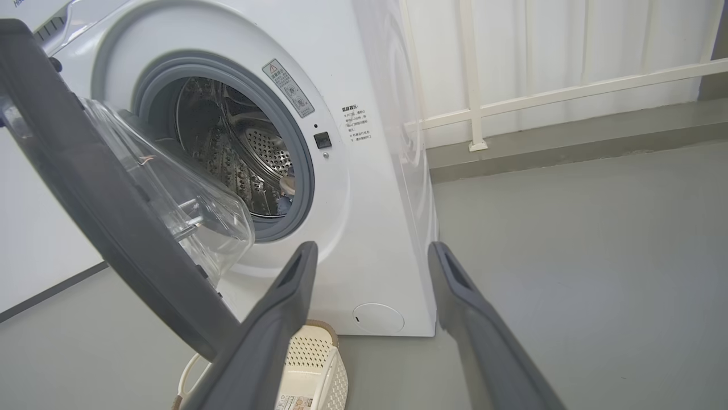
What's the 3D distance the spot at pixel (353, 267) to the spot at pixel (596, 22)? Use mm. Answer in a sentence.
The 3D distance between the spot at pixel (353, 267) and the spot at pixel (596, 22) comes to 1036 mm.
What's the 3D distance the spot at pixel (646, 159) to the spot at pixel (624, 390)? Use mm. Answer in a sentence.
The 3D distance between the spot at pixel (646, 159) and the spot at pixel (624, 390) comes to 797 mm.
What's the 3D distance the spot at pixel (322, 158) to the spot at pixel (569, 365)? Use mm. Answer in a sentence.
The 3D distance between the spot at pixel (322, 158) and the spot at pixel (569, 365) comes to 506 mm.
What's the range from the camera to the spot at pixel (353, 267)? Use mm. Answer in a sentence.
The z-distance from the camera to the spot at pixel (353, 267) is 473 mm.
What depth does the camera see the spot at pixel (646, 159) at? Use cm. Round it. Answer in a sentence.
The spot at pixel (646, 159) is at a depth of 83 cm.
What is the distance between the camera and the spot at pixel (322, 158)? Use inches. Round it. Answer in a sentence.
In camera coordinates, the spot at pixel (322, 158) has a depth of 16 in.
